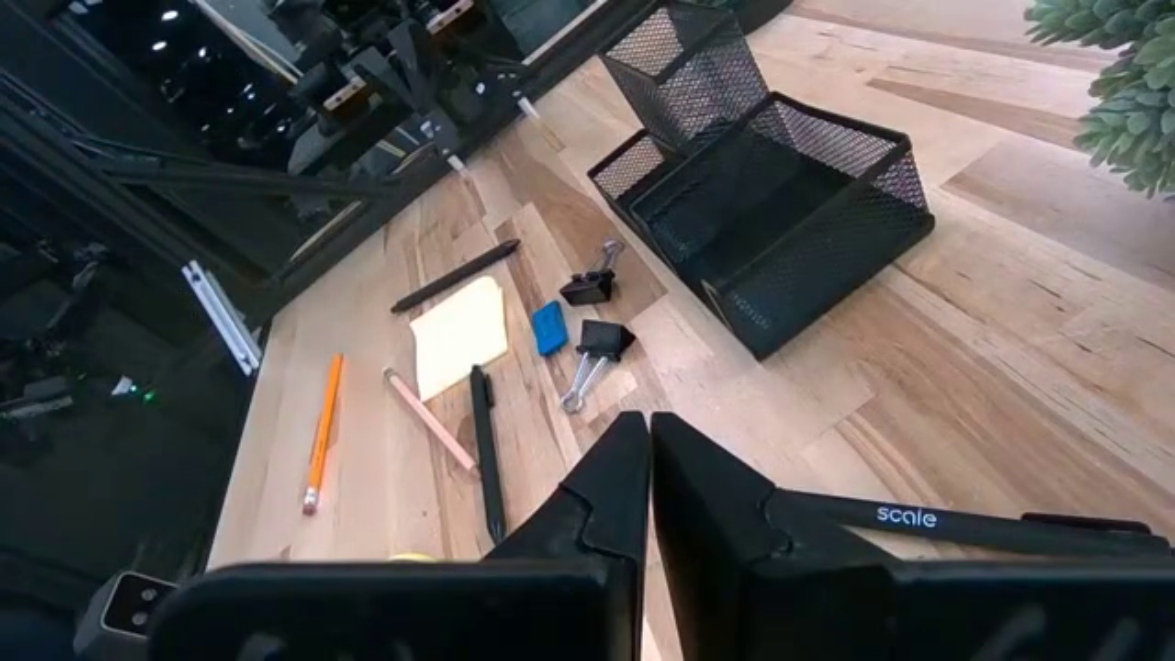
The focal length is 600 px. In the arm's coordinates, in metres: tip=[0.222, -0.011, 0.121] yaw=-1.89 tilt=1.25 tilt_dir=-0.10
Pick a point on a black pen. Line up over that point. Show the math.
Black pen: pixel (480, 382)
Where the gripper would land: (871, 654)
Error right in the image ≈ -0.185 m
Error up in the image ≈ 0.197 m
Image right, in the arm's axes = (cos(yaw), sin(yaw)) = (cos(-1.89), sin(-1.89)) = (-0.314, -0.949)
Image up, in the arm's axes = (-sin(yaw), cos(yaw)) = (0.949, -0.314)
Move = error right × image right + error up × image up = -0.185 × (-0.314, -0.949) + 0.197 × (0.949, -0.314) = (0.245, 0.114) m
Goal = tip + move = (0.222, -0.011) + (0.245, 0.114) = (0.467, 0.103) m
Length of the move = √(0.245² + 0.114²) = 0.270 m
Lined up already (within 0.02 m)? 0.270 ≥ 0.02, so no
